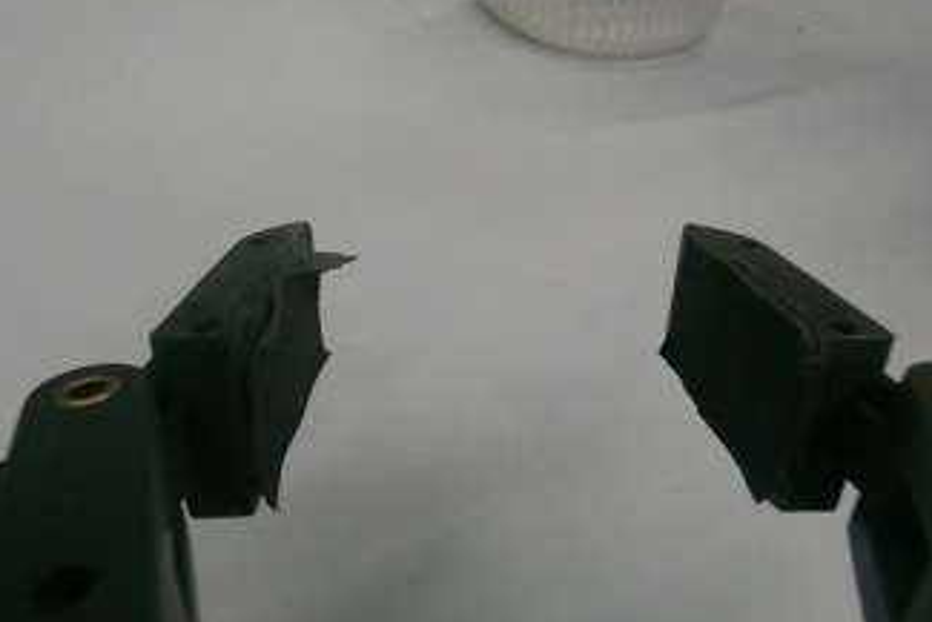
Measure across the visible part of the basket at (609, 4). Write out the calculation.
Actual size ≈ 11.0 cm
Opposite edges: (488, 11), (718, 11)
Apparent size = 718 − 488 = 230 px
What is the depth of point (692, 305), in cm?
10.4
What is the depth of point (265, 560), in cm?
12.8
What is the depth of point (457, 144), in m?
0.232
